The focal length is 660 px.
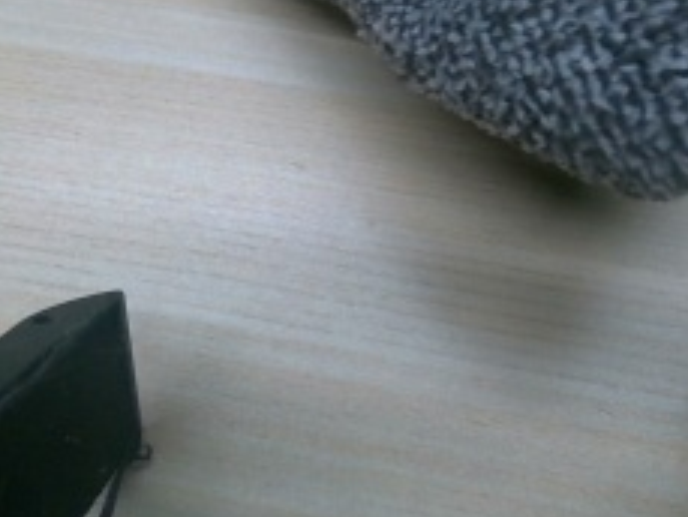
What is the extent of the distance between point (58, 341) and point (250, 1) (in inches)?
3.80

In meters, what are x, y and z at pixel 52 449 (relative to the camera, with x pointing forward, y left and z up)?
(0.067, 0.029, -0.019)

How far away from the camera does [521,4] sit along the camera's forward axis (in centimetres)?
7.9

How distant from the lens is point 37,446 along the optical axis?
2.54 inches

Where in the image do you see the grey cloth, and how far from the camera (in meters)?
(554, 22), 0.076 meters

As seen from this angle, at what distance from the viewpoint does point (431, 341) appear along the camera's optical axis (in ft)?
0.337

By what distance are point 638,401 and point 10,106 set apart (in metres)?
0.126

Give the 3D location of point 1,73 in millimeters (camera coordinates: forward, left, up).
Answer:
(136, 68, 37)

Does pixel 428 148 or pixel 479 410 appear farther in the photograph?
pixel 428 148

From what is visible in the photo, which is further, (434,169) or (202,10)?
(202,10)

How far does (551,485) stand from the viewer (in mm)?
91

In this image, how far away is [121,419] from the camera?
80 millimetres

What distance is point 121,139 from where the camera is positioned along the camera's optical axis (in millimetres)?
126

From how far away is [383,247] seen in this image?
4.38 inches

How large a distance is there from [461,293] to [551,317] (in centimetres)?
1.5

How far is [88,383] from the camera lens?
0.073 m

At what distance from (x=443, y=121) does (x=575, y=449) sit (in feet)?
0.208

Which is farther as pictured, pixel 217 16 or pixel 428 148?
pixel 217 16
